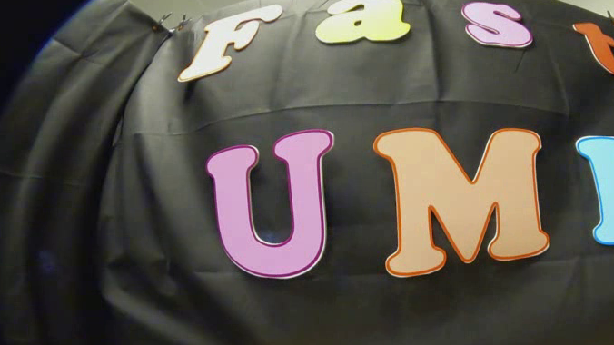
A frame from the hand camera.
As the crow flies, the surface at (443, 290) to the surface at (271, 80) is 65.3 cm.
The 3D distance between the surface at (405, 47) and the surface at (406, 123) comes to 23.7 cm.
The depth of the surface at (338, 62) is 64.4 cm.
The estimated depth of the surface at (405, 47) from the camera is 61.2 cm.
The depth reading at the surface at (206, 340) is 60.5 cm.
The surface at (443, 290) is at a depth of 45.1 cm.
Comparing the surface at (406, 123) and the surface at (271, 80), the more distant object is the surface at (271, 80).
